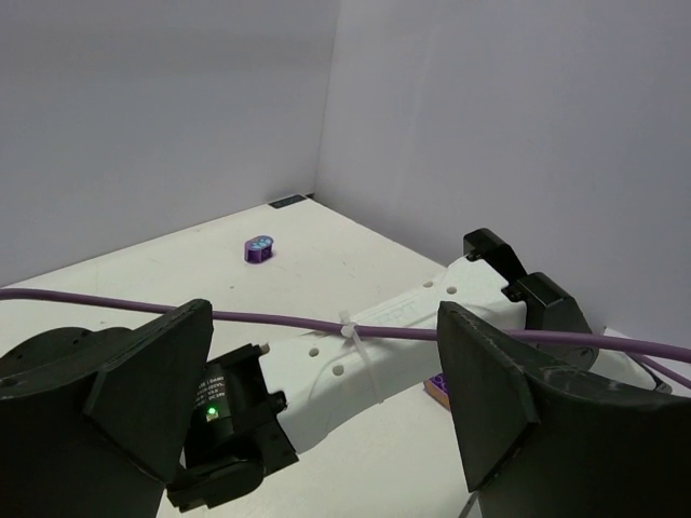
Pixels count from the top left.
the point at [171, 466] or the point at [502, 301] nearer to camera The point at [171, 466]
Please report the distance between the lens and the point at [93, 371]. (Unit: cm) 8.3 centimetres
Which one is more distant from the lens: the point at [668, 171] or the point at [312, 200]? The point at [312, 200]
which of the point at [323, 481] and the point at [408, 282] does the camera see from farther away The point at [408, 282]
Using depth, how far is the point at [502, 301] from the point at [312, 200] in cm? 93.5 centimetres
